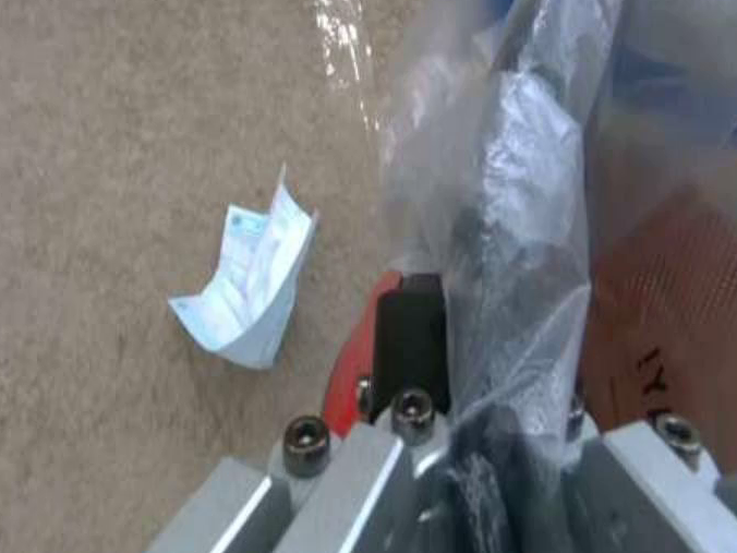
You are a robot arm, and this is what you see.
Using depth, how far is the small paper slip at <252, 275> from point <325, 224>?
roughly 7.3 centimeters

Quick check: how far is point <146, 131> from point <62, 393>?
roughly 16.5 centimeters

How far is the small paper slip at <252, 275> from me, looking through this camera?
roughly 39.1 centimeters

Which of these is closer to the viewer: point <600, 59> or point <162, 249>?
point <600, 59>

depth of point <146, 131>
roughly 44.7 centimeters

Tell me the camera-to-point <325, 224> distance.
roughly 43.6 centimeters

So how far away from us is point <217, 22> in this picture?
roughly 47.7 centimeters

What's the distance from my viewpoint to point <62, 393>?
roughly 39.3 centimeters

